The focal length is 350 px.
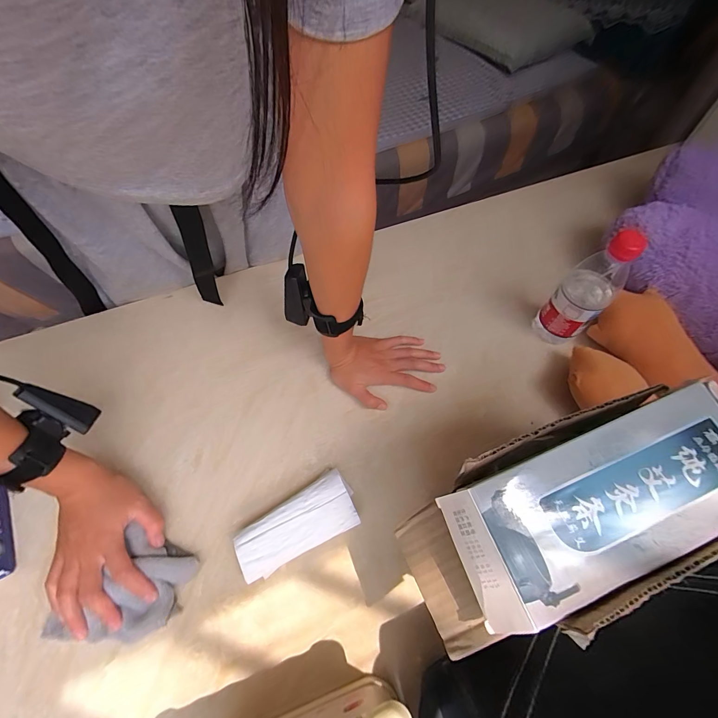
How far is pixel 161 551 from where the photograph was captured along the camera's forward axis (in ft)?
1.228

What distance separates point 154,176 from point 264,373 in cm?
29.4

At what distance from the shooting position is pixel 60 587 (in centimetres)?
34.0

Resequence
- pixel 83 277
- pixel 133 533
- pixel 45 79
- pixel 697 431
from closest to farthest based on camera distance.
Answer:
pixel 45 79, pixel 697 431, pixel 133 533, pixel 83 277

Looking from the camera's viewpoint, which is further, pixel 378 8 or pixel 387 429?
pixel 387 429

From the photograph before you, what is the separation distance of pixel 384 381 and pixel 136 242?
37.4 cm

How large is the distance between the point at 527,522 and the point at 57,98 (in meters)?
0.346

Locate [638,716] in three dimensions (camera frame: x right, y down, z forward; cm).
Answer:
(21.1, 27.0, 26.5)

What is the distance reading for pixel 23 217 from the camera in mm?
383

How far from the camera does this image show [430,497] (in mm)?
412

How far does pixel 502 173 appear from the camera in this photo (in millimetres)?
1337

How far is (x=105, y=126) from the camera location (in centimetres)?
18.3

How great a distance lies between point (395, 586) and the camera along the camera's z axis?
0.372 metres

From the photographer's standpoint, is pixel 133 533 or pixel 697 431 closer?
pixel 697 431

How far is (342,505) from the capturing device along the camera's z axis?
385 millimetres

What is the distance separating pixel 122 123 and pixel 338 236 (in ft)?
0.470

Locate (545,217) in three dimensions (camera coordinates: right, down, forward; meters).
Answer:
(0.418, -0.316, 0.784)

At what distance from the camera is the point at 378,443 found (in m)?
0.449

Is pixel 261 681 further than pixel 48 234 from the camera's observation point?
No

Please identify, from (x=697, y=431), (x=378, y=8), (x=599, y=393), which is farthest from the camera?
(x=599, y=393)

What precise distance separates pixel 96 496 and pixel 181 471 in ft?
0.287

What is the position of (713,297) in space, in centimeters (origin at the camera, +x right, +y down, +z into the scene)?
(45.4, -7.9, 44.9)

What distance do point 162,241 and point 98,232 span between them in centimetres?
7.9
